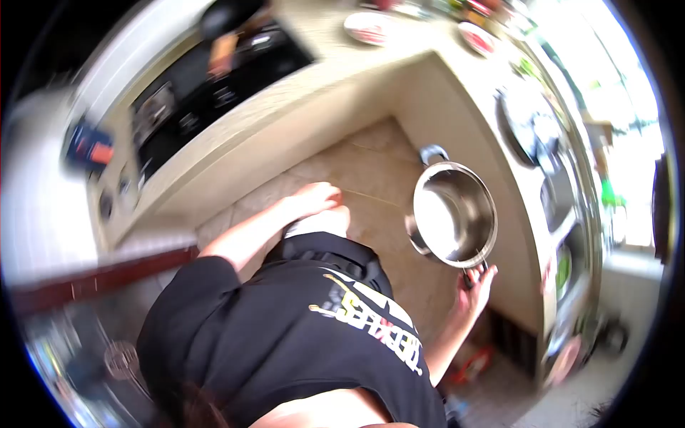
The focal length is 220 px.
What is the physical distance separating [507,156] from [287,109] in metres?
0.724

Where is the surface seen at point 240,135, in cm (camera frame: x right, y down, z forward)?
(-28.0, -22.0, 59.1)

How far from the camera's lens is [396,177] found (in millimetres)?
1395

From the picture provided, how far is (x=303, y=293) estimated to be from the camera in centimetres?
21.1

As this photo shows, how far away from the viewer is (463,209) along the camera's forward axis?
1.509ft

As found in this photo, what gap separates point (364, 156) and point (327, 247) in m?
1.026

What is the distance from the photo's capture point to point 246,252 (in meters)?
0.377

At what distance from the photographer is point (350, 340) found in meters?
0.196

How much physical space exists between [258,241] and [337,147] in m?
1.051

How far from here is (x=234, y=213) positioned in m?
1.434

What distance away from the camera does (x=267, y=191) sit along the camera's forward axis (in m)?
1.411

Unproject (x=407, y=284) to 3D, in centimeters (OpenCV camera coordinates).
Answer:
(45.1, 46.7, 126.2)

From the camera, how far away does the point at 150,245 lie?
0.867 metres

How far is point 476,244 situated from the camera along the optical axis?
0.432 m

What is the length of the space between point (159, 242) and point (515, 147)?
171.3 centimetres

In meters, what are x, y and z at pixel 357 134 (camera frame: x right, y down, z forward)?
(0.136, -0.455, 1.279)
